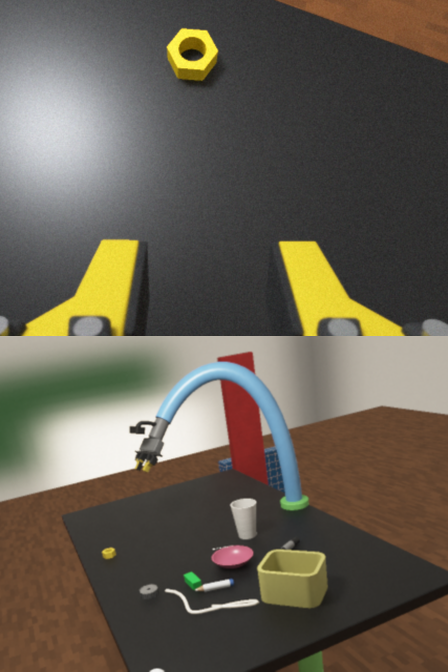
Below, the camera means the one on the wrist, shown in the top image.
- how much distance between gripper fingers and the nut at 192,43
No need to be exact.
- 27 centimetres
